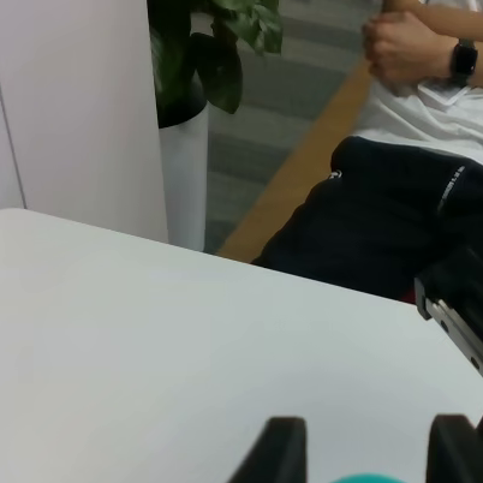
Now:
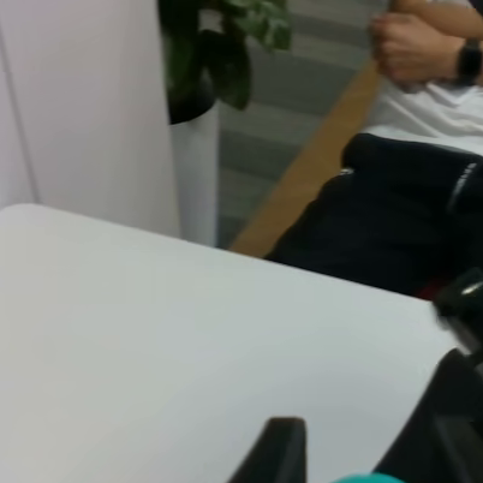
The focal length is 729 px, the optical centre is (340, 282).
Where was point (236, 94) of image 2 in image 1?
[226, 97]
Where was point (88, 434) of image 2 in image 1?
[75, 441]
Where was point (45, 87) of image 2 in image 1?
[32, 90]
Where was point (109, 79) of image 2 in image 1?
[98, 82]
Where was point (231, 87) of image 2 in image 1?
[221, 90]
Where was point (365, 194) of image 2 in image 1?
[356, 197]
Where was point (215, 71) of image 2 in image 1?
[205, 74]
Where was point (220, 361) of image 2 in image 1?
[209, 366]
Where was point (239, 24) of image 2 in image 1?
[230, 27]
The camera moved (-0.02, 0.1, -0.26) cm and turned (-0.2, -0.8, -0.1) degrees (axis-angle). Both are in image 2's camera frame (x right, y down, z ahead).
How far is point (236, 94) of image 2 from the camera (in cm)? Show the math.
Match in image 1: (226, 97)
Lens distortion: small
With the camera's turn undone = (226, 97) rotated by (0.2, 0.8, 0.1) degrees = (237, 94)
Shift in x = 237 − 236 = 1 px, too small to triangulate
Depth ≈ 104.4 cm
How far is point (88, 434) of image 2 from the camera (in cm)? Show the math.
Match in image 1: (75, 441)
Lens distortion: small
With the camera's turn undone = (75, 441) rotated by (0.2, 0.8, 0.1) degrees = (86, 437)
Shift in y = 437 − 434 = 3 px, too small to triangulate
Depth ≈ 43.7 cm
